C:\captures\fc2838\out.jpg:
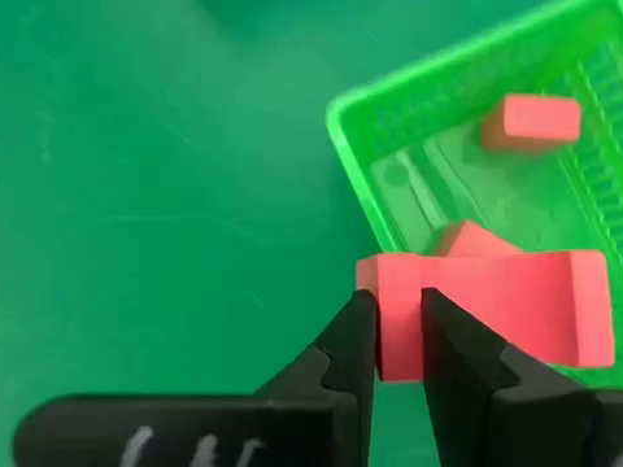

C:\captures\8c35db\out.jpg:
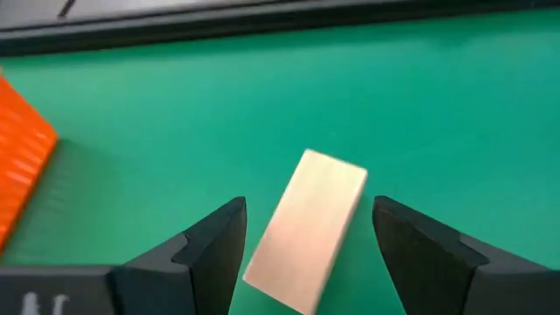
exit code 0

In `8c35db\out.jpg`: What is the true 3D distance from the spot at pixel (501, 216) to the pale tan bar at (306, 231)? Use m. Around 0.089 m, point to point.
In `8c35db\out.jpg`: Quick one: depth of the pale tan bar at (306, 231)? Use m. Its depth is about 0.105 m.
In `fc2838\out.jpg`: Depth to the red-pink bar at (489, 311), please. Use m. The camera is 0.111 m from the red-pink bar at (489, 311).
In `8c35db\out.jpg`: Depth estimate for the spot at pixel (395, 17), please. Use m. Somewhere near 0.183 m.
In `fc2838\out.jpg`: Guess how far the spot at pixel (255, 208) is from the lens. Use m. The depth is 0.198 m.
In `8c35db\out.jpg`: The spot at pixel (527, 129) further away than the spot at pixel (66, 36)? No.
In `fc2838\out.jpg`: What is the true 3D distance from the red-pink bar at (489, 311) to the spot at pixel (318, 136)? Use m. Best guess: 0.119 m.
